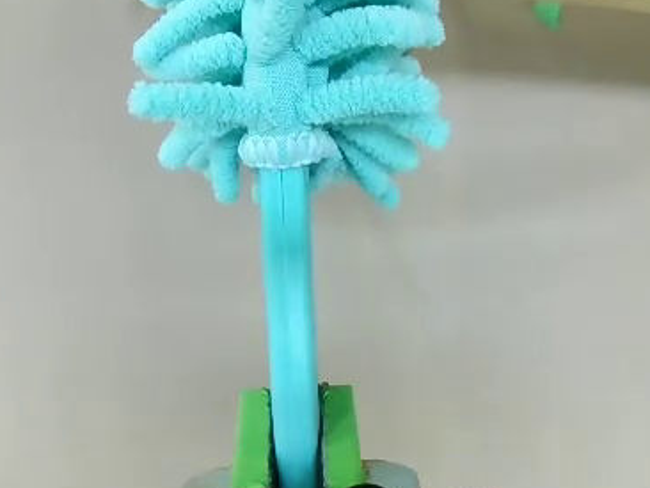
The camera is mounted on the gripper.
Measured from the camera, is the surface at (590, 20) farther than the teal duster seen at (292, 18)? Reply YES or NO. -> YES.
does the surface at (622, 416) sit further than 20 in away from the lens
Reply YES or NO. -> NO.
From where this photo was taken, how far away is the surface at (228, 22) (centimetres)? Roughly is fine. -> Around 12 cm.
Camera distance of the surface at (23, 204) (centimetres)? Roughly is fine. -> Around 39 cm.
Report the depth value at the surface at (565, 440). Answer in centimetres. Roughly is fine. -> Around 36 cm.
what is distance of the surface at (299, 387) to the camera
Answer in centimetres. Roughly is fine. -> Around 12 cm.
